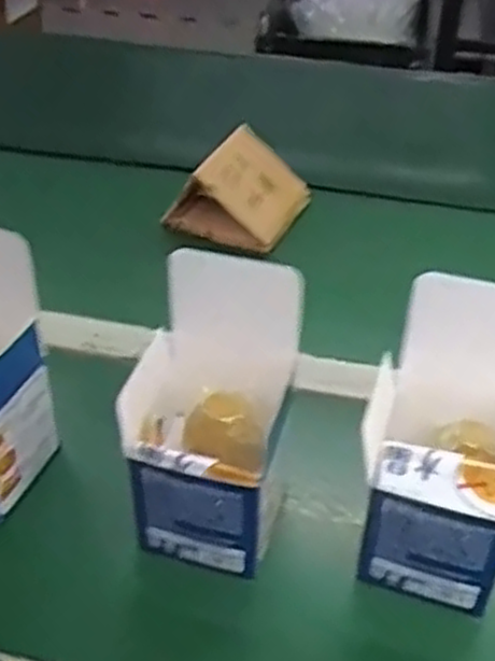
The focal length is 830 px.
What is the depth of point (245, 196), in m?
0.777
